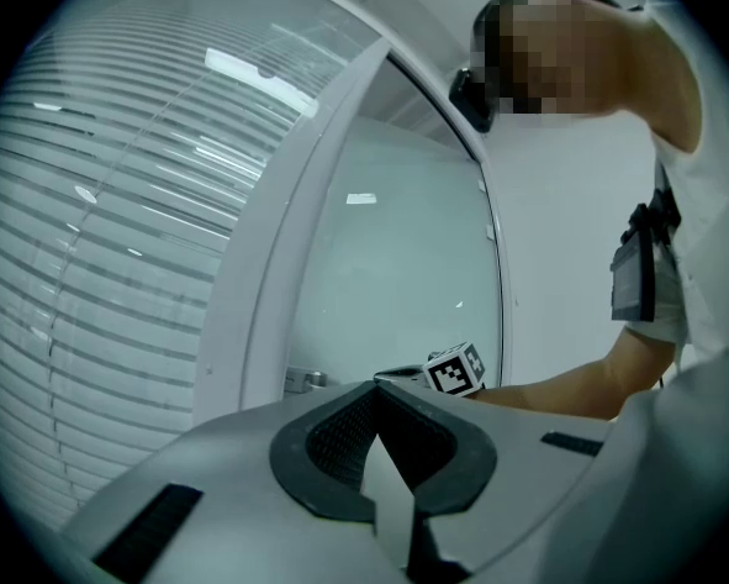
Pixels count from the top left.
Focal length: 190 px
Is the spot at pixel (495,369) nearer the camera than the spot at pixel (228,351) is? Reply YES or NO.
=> NO
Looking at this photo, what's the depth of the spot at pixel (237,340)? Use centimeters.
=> ~12.9cm
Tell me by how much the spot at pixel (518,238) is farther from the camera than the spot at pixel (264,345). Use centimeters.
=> ~79.2cm
